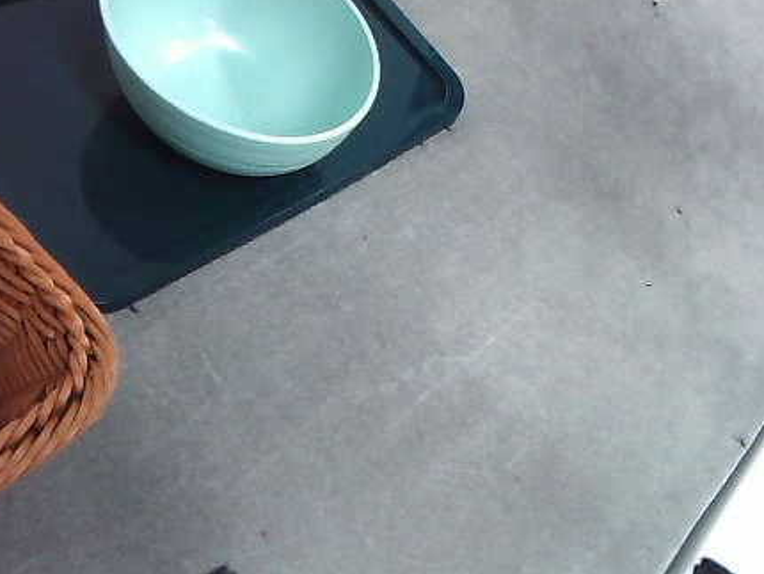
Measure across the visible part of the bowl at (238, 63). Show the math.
Physical size ≈ 11.5 cm
Edge pixels: (114, 71), (379, 71)
Apparent size = 379 - 114 = 265 px
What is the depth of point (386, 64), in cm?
46.4
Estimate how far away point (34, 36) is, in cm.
37.3
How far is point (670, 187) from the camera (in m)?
0.54
